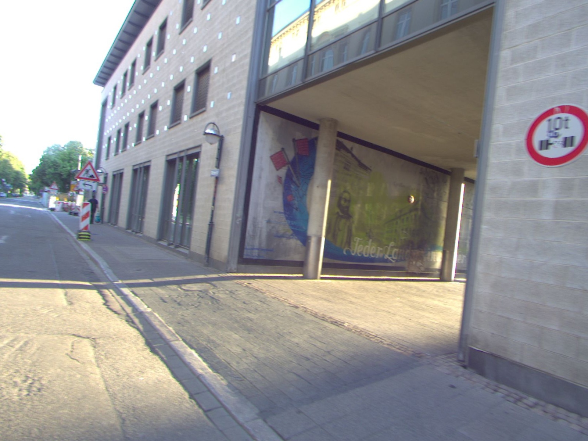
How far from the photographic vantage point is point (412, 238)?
13.2 meters

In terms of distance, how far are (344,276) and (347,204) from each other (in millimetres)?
2174

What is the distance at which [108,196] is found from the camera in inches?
987

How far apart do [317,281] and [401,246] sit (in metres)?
4.78

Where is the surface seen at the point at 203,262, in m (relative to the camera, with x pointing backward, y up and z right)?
(-10.46, -1.17, -2.59)

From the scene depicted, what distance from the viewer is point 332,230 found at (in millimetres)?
10983

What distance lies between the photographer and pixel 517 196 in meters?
3.72

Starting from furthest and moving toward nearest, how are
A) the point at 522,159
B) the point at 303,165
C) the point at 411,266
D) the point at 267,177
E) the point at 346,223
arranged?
the point at 411,266
the point at 346,223
the point at 303,165
the point at 267,177
the point at 522,159

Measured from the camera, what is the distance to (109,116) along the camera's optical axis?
91.9ft

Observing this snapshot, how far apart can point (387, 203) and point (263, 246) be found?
5004mm

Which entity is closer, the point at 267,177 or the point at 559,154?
the point at 559,154

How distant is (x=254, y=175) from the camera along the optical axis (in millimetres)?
9319

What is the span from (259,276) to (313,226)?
6.22 feet

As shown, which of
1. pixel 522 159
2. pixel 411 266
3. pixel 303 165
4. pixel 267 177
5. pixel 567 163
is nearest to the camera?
pixel 567 163

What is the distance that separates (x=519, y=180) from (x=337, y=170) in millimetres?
7413

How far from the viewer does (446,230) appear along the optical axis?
13.8 metres

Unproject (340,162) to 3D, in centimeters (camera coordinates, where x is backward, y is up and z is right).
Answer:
(-1104, 168, 143)

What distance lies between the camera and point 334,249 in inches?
436

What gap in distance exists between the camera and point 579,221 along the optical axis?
325 centimetres

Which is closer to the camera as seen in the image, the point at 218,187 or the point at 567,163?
the point at 567,163

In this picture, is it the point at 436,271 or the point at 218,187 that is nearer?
the point at 218,187

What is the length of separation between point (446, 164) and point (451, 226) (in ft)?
7.59

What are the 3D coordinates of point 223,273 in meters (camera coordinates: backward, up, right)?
(-9.20, -1.28, -1.77)
